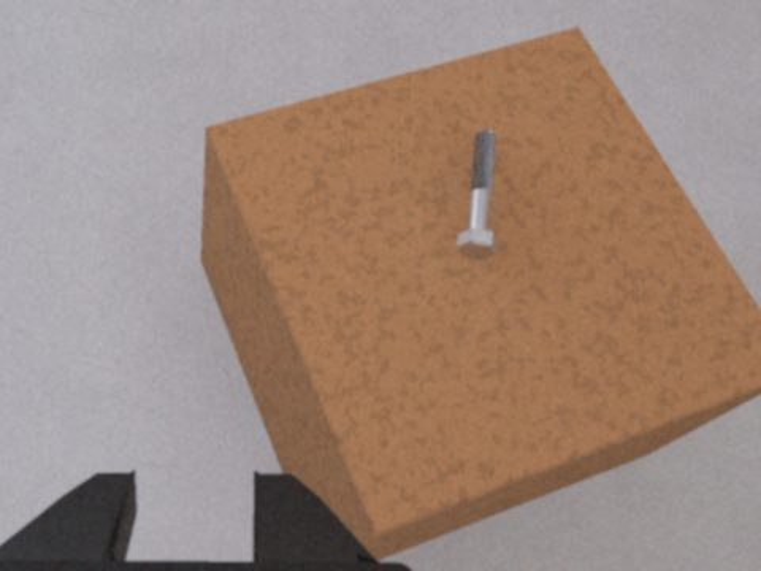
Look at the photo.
forward distance from fingertips along the tool axis to the bolt at (481, 200) - 5 in
nearest to tool tip (the spot at pixel (625, 205) vs the box at (446, 337)) - the box at (446, 337)
fingertip-to-spot at pixel (688, 108) distance - 13 in
gripper lateral delta to the bolt at (481, 200) - right 3 in
